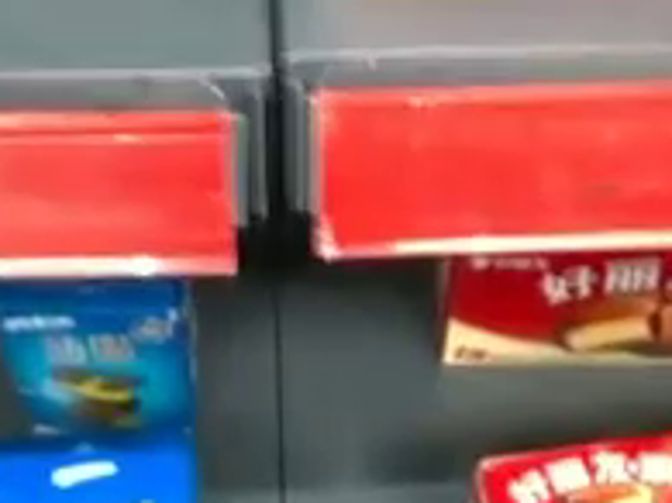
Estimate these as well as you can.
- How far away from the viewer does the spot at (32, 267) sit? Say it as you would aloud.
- Eleven inches
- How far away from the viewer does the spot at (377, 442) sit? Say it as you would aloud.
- Twenty-six inches
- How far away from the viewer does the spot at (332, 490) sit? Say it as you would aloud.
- Twenty-five inches
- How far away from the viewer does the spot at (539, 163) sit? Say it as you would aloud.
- Eleven inches
